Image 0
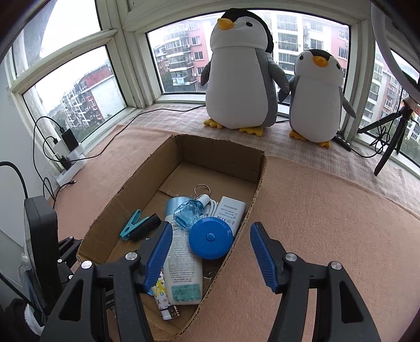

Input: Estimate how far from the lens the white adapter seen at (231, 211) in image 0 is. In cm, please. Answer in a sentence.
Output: I'd estimate 20.2 cm.
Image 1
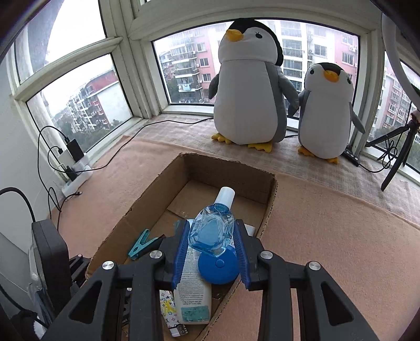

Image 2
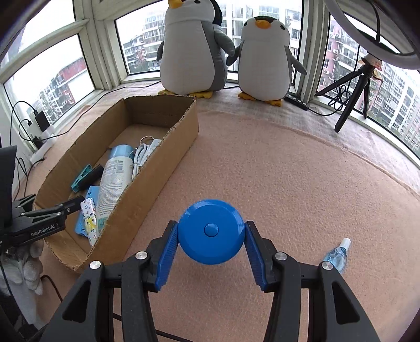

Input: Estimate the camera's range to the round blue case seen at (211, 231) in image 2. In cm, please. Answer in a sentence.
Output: Its depth is about 10.4 cm.
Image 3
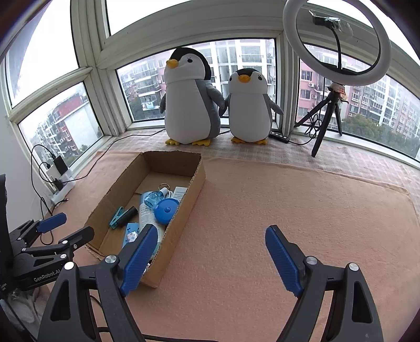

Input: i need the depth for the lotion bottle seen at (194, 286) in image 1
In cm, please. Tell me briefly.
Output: Close to 15.7 cm.
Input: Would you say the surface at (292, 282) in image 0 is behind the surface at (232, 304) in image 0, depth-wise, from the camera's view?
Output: No.
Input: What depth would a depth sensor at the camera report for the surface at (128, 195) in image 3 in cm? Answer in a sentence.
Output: It's 34.3 cm away.
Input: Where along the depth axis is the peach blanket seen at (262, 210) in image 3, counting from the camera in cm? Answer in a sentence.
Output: It's 29.0 cm away.
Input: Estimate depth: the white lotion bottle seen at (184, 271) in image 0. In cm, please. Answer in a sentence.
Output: That's 15.8 cm.
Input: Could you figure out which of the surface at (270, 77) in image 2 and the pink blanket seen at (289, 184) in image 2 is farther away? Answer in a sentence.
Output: That's the surface at (270, 77) in image 2.
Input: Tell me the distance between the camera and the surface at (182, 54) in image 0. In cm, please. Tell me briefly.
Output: Estimated at 42.0 cm.
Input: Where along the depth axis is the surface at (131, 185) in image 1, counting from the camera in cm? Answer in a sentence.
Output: It's about 33.8 cm away.
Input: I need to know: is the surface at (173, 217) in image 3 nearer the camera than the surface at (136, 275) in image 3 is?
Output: No.
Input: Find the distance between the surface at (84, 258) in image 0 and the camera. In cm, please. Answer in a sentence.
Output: It's about 15.6 cm away.
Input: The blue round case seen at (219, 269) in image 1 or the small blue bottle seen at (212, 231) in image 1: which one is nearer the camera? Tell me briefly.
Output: The small blue bottle, I think.
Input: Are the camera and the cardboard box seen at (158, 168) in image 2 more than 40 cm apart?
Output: No.
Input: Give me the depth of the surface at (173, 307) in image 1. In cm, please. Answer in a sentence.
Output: The surface at (173, 307) in image 1 sits about 14.8 cm away.
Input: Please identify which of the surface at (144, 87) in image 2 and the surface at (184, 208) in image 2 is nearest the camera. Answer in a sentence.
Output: I'd say the surface at (184, 208) in image 2.
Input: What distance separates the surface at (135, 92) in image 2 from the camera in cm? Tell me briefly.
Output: Roughly 45.1 cm from the viewpoint.
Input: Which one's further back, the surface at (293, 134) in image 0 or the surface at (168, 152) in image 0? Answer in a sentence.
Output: The more distant is the surface at (293, 134) in image 0.
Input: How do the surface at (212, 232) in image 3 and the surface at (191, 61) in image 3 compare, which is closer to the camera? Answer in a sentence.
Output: The surface at (212, 232) in image 3 is closer.
